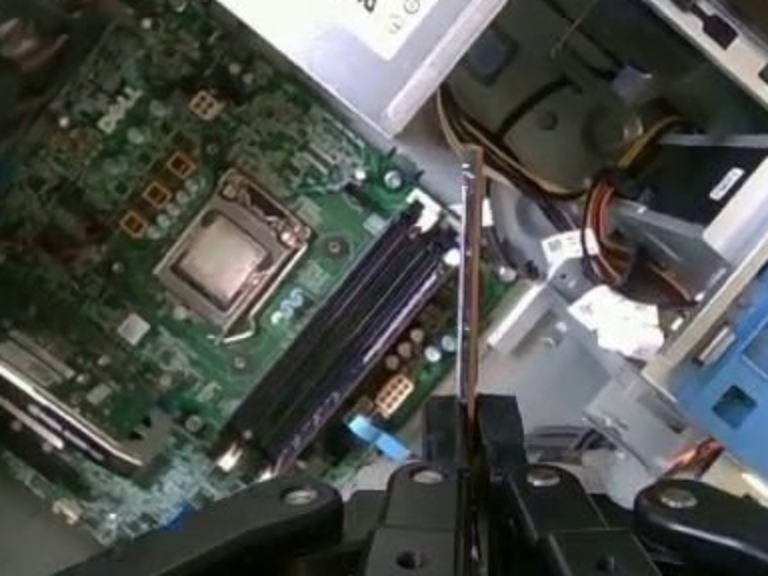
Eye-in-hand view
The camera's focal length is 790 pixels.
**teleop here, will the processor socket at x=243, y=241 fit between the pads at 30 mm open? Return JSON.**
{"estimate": false}

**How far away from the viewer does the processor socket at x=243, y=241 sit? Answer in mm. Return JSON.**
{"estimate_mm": 381}

